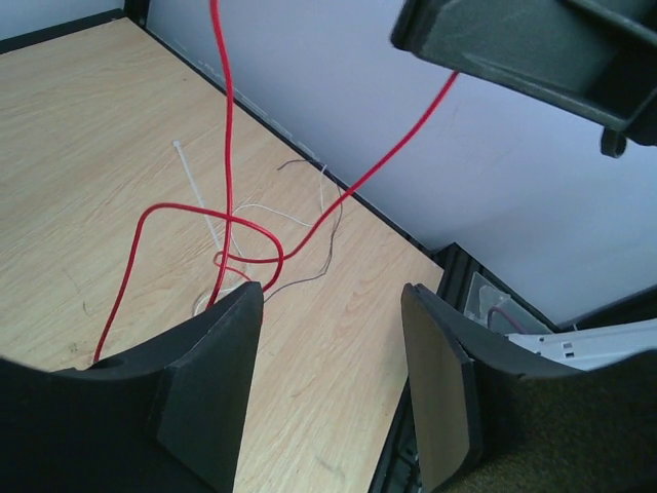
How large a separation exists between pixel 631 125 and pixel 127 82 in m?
0.654

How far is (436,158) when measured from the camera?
0.681 meters

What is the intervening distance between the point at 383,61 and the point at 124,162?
0.405 m

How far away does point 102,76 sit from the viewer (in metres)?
0.582

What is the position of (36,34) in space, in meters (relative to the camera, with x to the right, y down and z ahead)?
(-0.427, -0.311, 0.581)

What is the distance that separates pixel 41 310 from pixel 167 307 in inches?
4.76

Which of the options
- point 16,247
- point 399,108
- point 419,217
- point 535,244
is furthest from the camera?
point 419,217

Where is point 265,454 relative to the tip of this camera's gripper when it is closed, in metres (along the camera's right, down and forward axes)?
(-0.062, 0.206, 0.281)

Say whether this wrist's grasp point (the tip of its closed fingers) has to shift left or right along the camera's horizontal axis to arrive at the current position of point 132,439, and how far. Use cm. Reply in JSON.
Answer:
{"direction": "left", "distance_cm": 2.3}

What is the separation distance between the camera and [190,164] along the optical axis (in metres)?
0.578

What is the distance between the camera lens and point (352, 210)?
69.3cm

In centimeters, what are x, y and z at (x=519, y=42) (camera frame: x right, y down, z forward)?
(5.1, -5.4, 10.5)

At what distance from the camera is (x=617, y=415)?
0.040 m

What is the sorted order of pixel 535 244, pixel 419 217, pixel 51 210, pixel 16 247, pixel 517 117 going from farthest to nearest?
pixel 419 217 > pixel 535 244 > pixel 517 117 > pixel 51 210 > pixel 16 247

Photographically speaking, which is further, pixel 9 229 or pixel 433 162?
pixel 433 162

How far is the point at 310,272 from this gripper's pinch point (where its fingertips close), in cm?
43.5

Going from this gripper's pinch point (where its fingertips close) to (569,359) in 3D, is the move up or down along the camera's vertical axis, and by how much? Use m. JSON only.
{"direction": "down", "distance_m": 0.096}

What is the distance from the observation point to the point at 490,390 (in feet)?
0.210

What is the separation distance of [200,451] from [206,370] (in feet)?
0.053

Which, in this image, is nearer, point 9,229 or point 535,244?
point 9,229

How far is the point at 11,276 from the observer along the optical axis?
1.322 feet

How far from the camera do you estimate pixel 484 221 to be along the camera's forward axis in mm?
717

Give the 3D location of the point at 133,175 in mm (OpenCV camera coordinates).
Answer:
(-257, -95, 527)

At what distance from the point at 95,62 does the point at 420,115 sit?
0.500 meters

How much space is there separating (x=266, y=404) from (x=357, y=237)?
1.012 ft

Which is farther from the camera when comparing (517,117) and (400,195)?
(400,195)

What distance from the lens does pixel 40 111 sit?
0.507 meters
